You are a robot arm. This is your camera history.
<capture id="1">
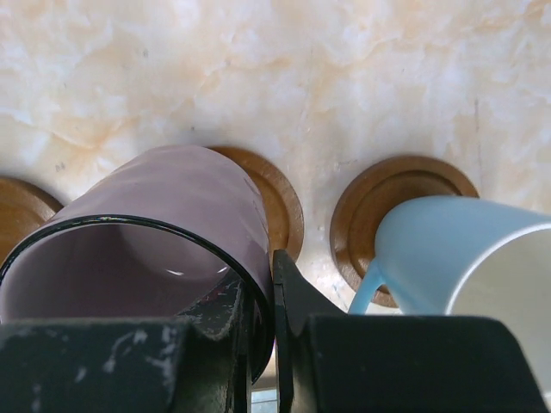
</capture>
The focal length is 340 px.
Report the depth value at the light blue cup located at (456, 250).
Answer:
Close to 0.140m.
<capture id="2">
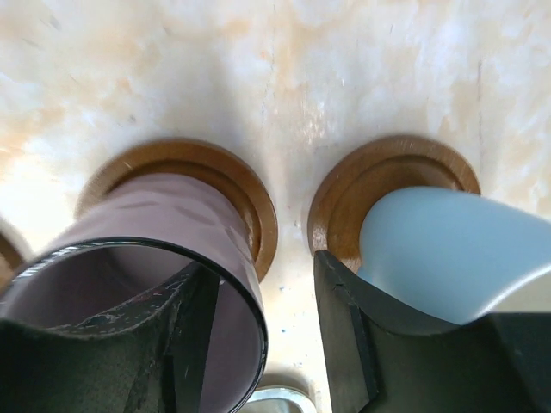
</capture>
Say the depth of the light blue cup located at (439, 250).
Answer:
That's 0.130m.
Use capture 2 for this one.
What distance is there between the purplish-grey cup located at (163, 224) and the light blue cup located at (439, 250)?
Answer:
My estimate is 0.102m.
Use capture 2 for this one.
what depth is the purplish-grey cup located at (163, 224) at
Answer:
Around 0.104m.
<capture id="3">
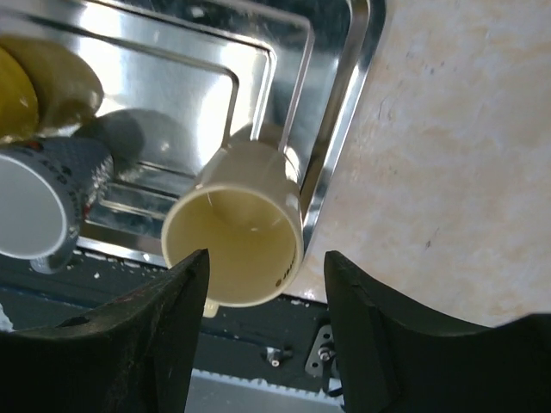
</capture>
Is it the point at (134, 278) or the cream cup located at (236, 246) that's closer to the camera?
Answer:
The cream cup located at (236, 246), by the look of it.
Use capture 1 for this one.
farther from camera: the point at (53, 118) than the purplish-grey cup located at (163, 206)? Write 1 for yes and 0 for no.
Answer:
1
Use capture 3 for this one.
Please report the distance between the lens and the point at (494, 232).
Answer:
0.285m from the camera.
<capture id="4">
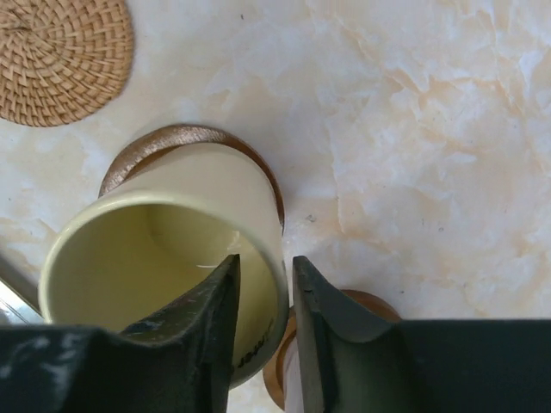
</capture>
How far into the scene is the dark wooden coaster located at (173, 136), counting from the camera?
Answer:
Somewhere near 0.188m.
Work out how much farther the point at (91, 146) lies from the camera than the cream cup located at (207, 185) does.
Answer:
My estimate is 0.078m.
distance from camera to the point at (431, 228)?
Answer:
Approximately 0.226m.
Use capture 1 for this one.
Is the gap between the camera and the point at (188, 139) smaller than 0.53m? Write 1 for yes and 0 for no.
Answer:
1
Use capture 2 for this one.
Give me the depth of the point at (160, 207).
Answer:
It's 0.119m away.
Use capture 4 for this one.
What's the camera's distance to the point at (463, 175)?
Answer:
About 0.217m.
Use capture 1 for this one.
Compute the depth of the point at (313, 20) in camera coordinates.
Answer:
About 0.207m from the camera.
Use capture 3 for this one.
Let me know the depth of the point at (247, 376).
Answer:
That's 0.362m.
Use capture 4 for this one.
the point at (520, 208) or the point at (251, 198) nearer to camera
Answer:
That would be the point at (251, 198).
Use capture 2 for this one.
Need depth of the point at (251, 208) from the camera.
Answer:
Close to 0.188m.
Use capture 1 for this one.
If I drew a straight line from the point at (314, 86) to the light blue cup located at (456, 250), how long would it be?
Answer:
Close to 0.133m.
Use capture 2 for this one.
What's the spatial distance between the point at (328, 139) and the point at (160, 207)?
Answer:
~0.107m
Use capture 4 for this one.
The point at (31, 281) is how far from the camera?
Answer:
Roughly 0.214m.
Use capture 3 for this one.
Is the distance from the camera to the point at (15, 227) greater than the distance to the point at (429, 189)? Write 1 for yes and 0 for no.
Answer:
0
